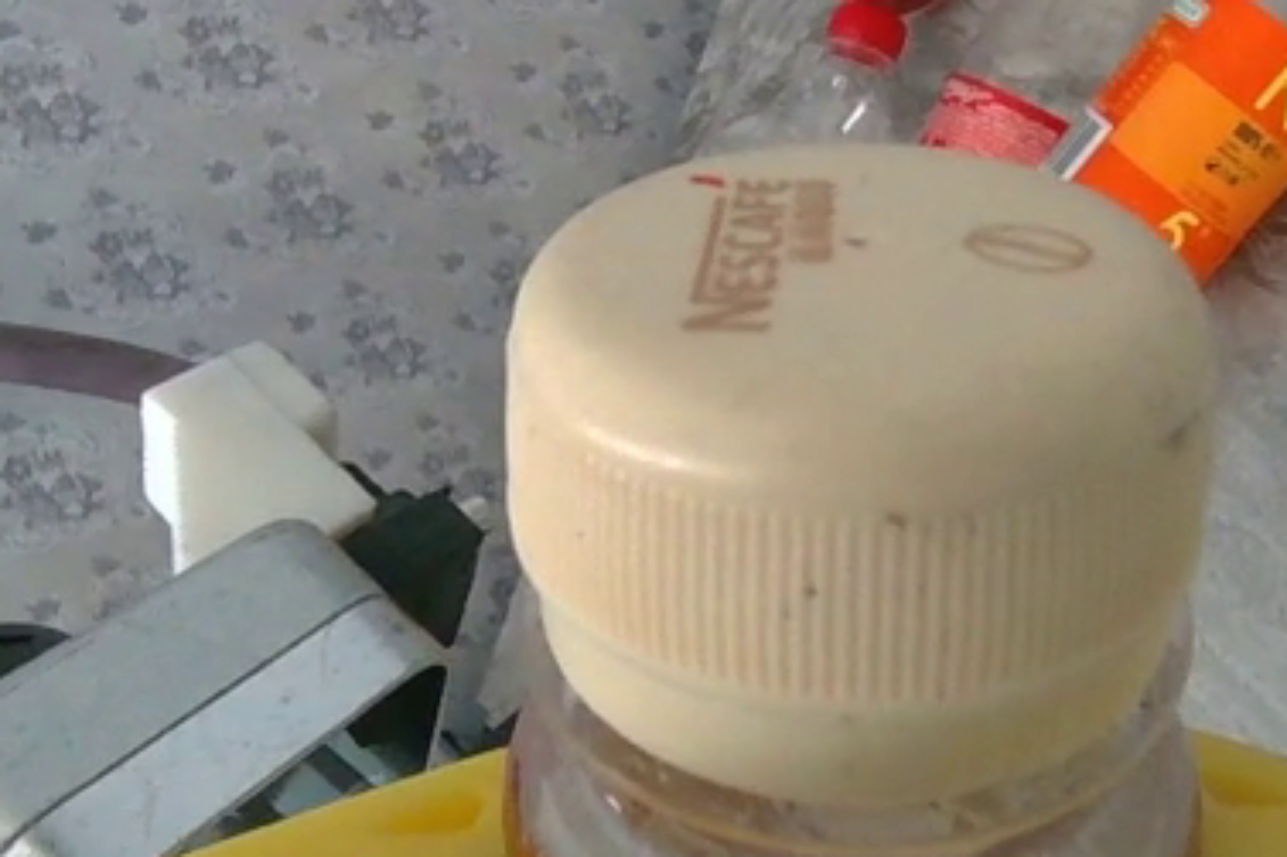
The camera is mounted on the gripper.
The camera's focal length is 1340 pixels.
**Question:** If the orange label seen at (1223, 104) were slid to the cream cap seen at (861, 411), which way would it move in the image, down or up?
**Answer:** Down

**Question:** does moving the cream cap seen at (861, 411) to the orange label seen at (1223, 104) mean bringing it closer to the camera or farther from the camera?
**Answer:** Farther

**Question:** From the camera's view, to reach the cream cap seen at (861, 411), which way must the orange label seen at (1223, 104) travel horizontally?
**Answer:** Left

